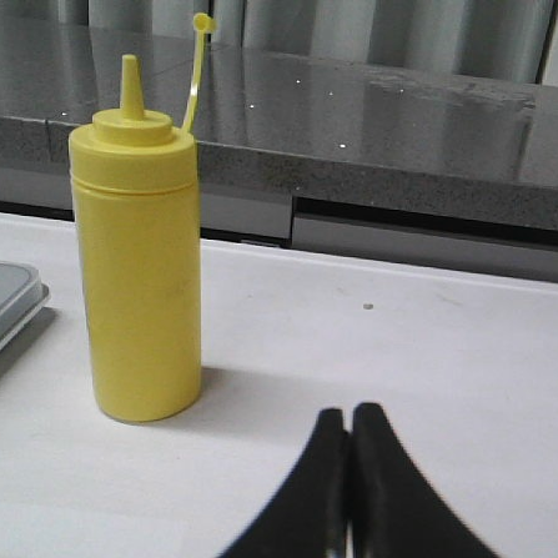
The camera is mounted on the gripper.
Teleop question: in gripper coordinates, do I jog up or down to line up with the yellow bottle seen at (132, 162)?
Up
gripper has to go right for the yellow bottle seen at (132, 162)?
No
